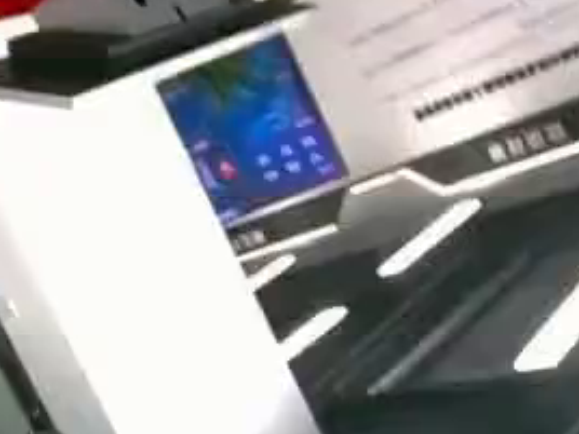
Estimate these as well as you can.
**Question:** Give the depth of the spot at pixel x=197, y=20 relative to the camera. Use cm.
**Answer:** 133.3

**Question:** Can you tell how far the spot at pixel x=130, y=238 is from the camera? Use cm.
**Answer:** 364.7

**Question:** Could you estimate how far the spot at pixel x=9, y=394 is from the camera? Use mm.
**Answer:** 3755

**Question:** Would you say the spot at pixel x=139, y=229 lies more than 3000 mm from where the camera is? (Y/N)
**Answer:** Y

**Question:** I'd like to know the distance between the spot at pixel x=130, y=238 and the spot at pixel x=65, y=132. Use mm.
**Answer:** 481

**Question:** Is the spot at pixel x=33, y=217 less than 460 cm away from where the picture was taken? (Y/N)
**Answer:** Y

